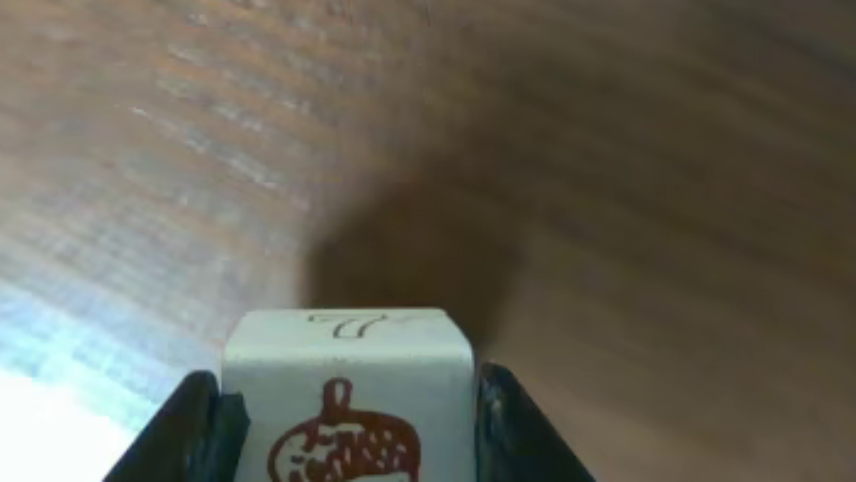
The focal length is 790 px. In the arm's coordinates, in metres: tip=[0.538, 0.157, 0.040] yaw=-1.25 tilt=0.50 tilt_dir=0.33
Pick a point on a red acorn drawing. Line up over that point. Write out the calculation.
Red acorn drawing: pixel (346, 458)
Spot straight below the gripper: (333, 439)
Offset right in the image ≈ 0.002 m
Offset up in the image ≈ -0.001 m
Image right, in the arm's axes = (cos(yaw), sin(yaw)) = (cos(-1.25), sin(-1.25)) = (0.315, -0.949)
Image up, in the arm's axes = (-sin(yaw), cos(yaw)) = (0.949, 0.315)
Move = offset right × image right + offset up × image up = 0.002 × (0.315, -0.949) + (-0.001) × (0.949, 0.315) = (0.000, -0.002) m
Target = tip + move = (0.538, 0.157) + (0.000, -0.002) = (0.538, 0.155) m
Distance to move = √(0.000² + (-0.002)²) = 0.002 m
Lined up to begin with (within 0.02 m)? 0.002 < 0.02, so yes
